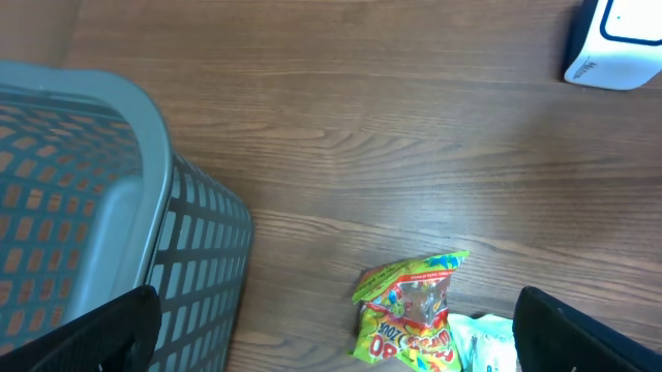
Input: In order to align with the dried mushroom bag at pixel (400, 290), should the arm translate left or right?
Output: right
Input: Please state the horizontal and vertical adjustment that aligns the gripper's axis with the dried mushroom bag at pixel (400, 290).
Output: 3.1in to the right and 8.0in down.
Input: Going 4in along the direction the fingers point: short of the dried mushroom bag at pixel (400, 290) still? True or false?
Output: True.
